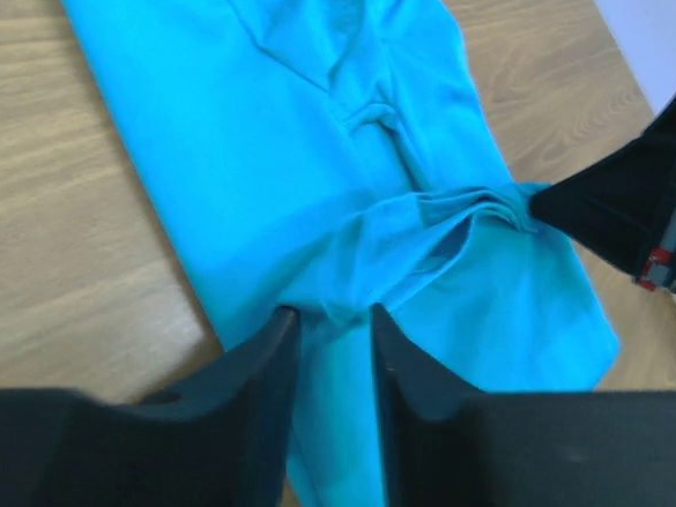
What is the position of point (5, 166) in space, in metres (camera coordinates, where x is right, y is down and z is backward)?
(-0.116, -0.030, -0.160)

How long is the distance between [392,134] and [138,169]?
0.462 ft

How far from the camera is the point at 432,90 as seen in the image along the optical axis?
0.909ft

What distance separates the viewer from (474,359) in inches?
8.86

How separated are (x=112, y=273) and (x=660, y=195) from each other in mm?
234

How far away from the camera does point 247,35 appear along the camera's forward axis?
0.701 ft

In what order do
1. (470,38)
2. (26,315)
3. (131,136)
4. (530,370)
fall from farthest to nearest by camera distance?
1. (470,38)
2. (530,370)
3. (131,136)
4. (26,315)

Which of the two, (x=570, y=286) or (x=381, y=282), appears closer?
(x=381, y=282)

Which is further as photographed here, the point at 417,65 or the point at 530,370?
the point at 417,65

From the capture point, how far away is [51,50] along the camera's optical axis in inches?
7.06

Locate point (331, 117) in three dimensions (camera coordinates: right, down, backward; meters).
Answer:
(-0.003, -0.067, -0.222)

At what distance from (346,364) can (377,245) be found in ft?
0.185

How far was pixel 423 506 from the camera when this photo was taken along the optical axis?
53 millimetres

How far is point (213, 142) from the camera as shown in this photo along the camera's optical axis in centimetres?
19.3

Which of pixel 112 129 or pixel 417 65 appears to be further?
pixel 417 65

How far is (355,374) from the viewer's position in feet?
0.577

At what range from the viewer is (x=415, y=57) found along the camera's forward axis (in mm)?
275

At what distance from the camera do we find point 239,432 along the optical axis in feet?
0.224

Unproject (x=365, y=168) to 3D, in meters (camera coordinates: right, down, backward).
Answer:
(0.015, -0.045, -0.237)

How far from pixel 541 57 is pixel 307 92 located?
291 mm

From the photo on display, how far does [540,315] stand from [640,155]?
0.100 metres

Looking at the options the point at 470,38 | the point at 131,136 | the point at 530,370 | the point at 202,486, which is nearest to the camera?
the point at 202,486

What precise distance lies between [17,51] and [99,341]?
4.49 inches
